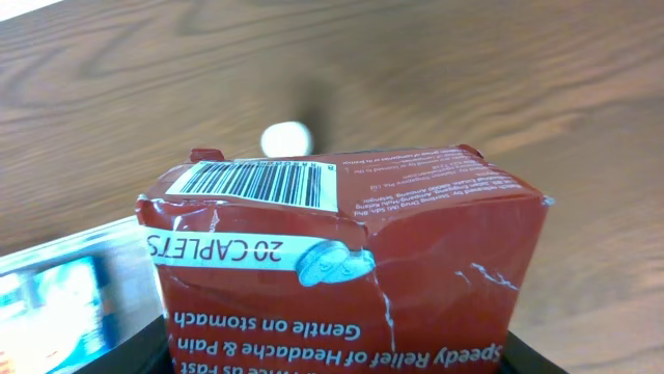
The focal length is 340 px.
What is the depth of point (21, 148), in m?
0.409
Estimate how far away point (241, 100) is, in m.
0.391
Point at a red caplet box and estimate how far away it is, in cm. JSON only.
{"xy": [342, 259], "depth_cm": 5.7}
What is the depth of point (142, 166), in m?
0.394
